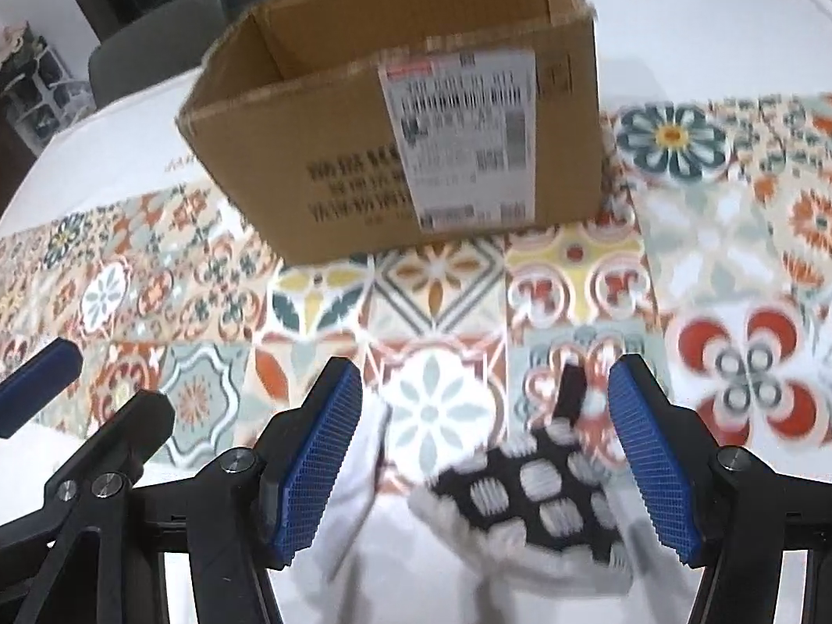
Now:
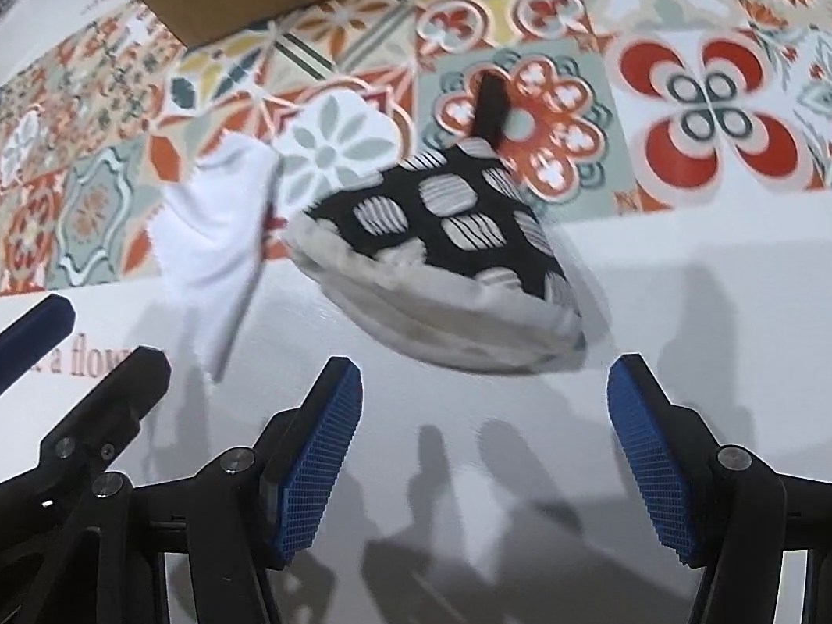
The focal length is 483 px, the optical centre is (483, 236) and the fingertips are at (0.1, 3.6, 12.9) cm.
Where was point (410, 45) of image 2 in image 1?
[502, 314]
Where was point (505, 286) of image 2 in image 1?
[582, 557]
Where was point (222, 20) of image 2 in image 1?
[322, 250]
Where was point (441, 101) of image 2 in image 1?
[529, 375]
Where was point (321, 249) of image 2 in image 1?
[447, 524]
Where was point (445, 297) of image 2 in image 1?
[539, 568]
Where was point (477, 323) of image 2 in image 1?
[560, 581]
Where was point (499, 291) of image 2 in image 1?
[578, 562]
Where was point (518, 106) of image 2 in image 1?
[593, 385]
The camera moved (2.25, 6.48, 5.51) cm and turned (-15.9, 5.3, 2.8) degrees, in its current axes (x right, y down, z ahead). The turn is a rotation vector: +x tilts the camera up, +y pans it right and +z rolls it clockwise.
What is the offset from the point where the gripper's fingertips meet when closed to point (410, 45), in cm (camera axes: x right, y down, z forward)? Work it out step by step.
Match in image 1: (502, 314)
Lens distortion: too large to triangulate
Depth by eye ≈ 23.4 cm
Right of the camera ≈ -3.7 cm
Down from the camera ≈ -9.9 cm
From the fingertips = (right, down, depth) − fingertips = (-3.7, -9.9, 23.4) − (0.1, 3.6, 12.9) = (-3.8, -13.5, 10.5) cm
Between the fingers? no
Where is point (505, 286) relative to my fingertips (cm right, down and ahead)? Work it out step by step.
Match in image 1: (582, 557)
Lens distortion: too large to triangulate
Depth by eye ≈ 13.7 cm
Right of the camera = (x − centre x) × depth ÷ focal length = (505 − 483) × 13.7 ÷ 483 = 0.6 cm
Down from the camera = (y − centre y) × depth ÷ focal length = (286 − 236) × 13.7 ÷ 483 = 1.4 cm
From the fingertips = (right, down, depth) − fingertips = (0.6, 1.4, 13.7) − (0.1, 3.6, 12.9) = (0.5, -2.2, 0.8) cm
Between the fingers? no
